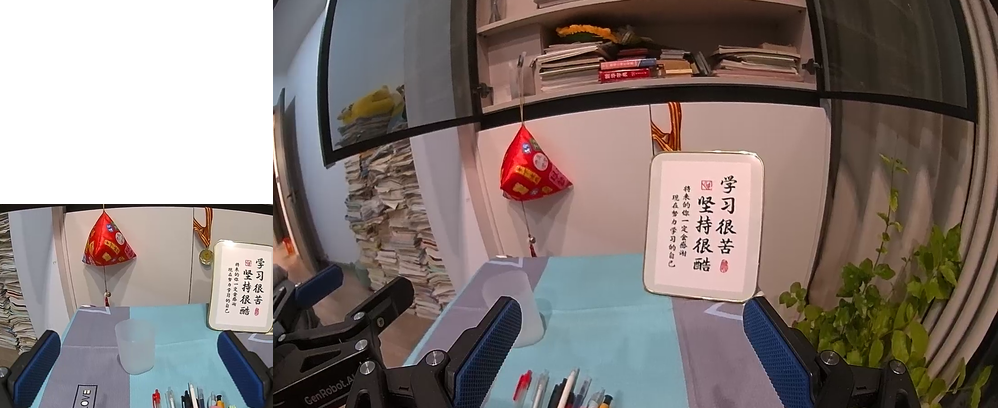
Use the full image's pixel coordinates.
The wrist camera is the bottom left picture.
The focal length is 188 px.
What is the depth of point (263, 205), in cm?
67.7
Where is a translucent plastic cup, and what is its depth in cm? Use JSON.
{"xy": [136, 346], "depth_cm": 31.1}
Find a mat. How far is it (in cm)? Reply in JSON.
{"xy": [78, 384], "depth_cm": 30.9}
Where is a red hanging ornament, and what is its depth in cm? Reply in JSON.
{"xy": [107, 247], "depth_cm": 60.0}
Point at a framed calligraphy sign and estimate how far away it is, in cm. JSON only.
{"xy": [244, 289], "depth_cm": 44.5}
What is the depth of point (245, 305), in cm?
44.1
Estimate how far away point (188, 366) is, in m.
0.35
